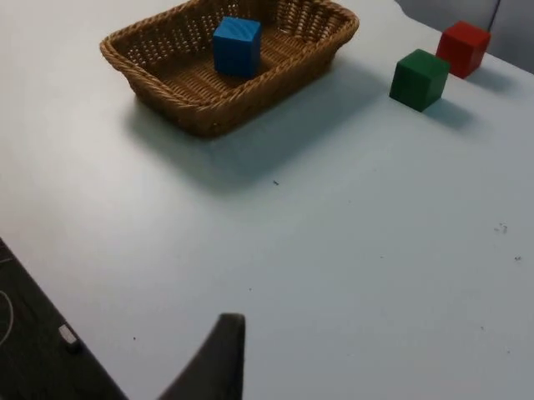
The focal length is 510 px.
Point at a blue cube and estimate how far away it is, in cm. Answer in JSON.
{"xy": [235, 47], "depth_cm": 63.6}
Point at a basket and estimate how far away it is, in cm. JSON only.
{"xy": [199, 117], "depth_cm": 54.2}
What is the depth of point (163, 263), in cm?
47.5
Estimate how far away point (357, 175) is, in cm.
56.8
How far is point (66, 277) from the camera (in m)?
0.460
